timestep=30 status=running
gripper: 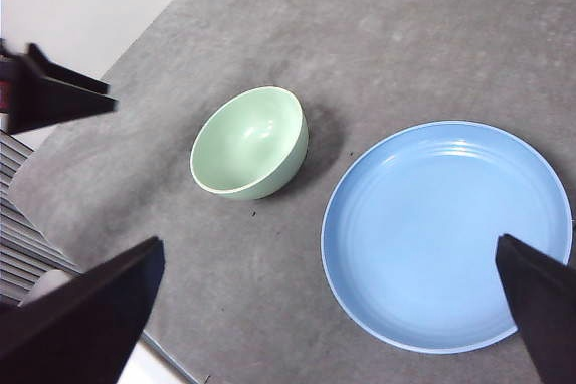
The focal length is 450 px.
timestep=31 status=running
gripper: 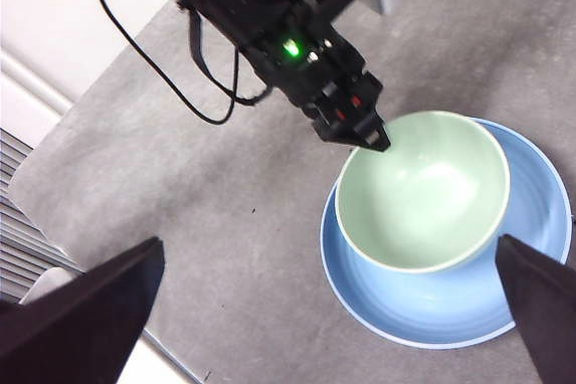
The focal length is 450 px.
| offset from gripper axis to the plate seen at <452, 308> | Right by 9.1 centimetres and down by 16.7 centimetres |
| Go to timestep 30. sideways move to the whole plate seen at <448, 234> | Right by 9.8 centimetres |
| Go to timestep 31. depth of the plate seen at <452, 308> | 33.9 centimetres |
